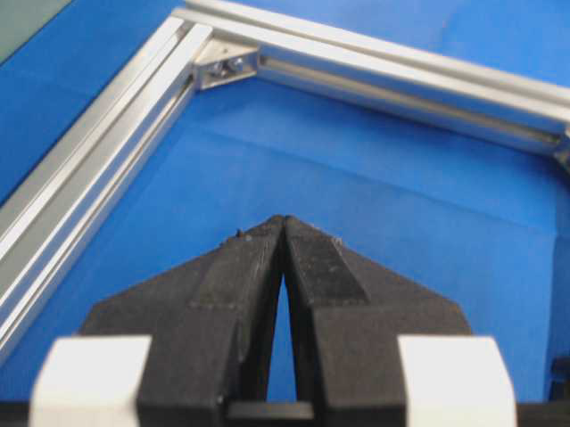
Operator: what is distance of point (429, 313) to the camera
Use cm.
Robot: Its depth is about 7.4 centimetres.
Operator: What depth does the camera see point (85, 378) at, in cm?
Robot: Its depth is about 6.4 centimetres.
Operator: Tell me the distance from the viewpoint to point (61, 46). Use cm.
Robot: I'd say 38.9 centimetres.
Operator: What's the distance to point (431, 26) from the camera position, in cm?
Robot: 44.4 centimetres from the camera.
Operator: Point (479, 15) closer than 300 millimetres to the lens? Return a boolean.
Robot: False
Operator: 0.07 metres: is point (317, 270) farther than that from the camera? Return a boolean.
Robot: True
